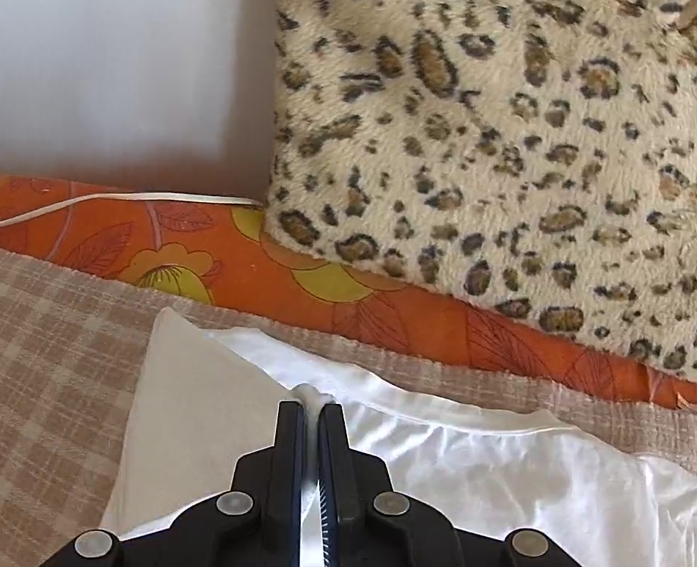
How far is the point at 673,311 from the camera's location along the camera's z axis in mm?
228

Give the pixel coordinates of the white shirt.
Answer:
[555,492]

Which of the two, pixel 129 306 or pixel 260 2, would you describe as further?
pixel 260 2

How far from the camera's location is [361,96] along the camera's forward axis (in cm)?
23.2

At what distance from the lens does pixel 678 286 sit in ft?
0.73

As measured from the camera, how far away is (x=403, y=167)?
0.24 m

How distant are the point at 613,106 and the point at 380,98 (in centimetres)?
12.6

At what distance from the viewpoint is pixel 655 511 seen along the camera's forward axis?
17.0 centimetres

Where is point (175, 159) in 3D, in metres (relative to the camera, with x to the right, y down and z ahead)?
(-0.169, -0.125, 0.420)

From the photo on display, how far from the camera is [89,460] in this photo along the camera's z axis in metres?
0.17

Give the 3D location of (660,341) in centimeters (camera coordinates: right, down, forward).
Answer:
(19.6, 3.3, 23.4)

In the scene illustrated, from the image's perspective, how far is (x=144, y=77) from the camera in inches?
13.76

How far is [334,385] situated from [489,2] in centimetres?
19.9

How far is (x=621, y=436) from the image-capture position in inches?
7.69

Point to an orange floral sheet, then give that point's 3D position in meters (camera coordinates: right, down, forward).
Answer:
[225,250], at (-0.073, -0.020, 0.265)

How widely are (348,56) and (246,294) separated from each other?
14.2 centimetres

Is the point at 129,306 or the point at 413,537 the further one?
the point at 129,306

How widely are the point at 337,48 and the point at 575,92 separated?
12.6 centimetres

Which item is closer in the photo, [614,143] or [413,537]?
[413,537]

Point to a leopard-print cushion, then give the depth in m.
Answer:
(577,95), 0.197 m
